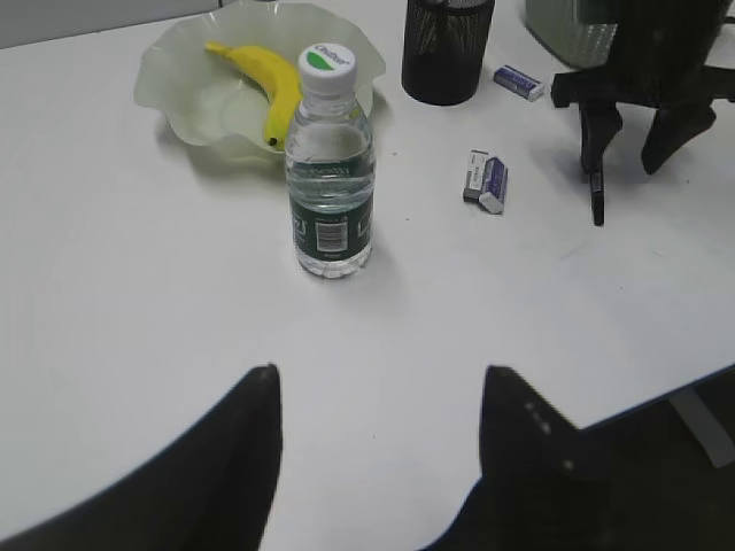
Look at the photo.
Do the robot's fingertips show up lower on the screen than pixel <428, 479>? No.
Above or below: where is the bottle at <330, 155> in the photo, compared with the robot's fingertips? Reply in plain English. The bottle at <330, 155> appears above the robot's fingertips in the photo.
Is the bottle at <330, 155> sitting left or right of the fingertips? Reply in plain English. That's left.
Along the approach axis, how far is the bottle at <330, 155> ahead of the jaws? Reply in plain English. About 23.0 cm, forward only.
